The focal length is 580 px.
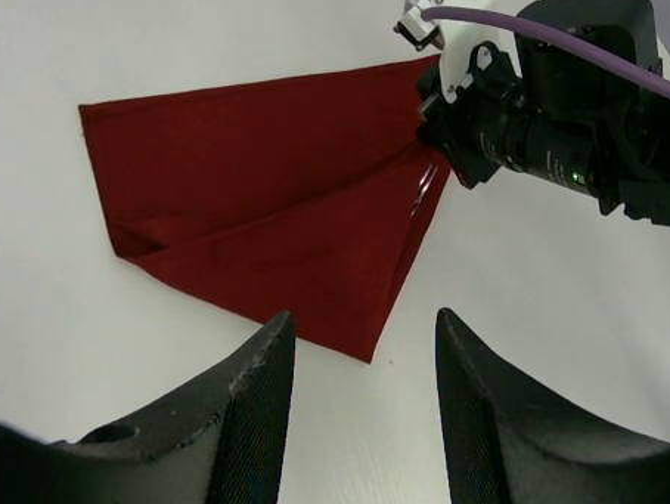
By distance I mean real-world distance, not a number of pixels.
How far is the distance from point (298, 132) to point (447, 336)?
1.648 feet

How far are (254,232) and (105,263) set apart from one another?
0.431ft

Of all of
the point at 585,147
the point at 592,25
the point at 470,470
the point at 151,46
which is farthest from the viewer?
the point at 151,46

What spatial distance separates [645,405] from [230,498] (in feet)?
2.000

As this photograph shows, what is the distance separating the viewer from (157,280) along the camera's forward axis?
515mm

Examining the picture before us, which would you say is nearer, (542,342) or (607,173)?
(607,173)

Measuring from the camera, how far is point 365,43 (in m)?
0.665

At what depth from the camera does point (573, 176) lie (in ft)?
1.126

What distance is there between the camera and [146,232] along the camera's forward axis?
1.720 ft

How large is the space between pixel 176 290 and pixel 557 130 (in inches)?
13.41

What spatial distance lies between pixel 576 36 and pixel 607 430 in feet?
0.875

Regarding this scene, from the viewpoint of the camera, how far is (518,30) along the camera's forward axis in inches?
11.73

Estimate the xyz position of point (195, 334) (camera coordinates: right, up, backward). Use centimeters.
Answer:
(-11.9, -7.1, -50.6)

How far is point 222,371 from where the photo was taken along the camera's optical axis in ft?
0.332

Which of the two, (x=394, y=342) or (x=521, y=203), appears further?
(x=521, y=203)

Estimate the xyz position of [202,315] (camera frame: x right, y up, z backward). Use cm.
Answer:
(-11.4, -5.5, -51.3)

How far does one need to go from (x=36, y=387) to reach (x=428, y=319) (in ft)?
1.111

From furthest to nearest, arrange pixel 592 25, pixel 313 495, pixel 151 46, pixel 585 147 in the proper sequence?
pixel 151 46 → pixel 313 495 → pixel 585 147 → pixel 592 25

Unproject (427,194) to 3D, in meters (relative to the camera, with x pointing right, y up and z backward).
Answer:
(0.097, 0.061, -0.603)

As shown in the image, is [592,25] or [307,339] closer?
[592,25]

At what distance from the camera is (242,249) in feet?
1.767

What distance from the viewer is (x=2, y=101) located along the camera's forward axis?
545 mm

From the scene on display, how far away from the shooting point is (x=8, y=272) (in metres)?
0.491
